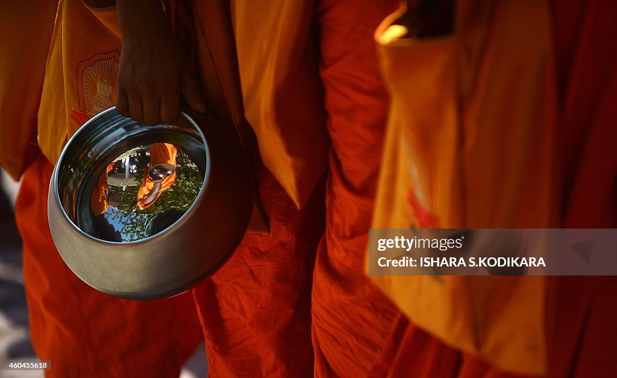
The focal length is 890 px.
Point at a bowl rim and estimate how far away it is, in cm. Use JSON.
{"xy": [150, 237], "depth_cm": 91.7}
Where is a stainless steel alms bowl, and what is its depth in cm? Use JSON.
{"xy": [150, 202], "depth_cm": 102.3}
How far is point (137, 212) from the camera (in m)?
1.018
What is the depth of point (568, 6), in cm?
77.3
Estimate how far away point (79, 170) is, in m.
1.013
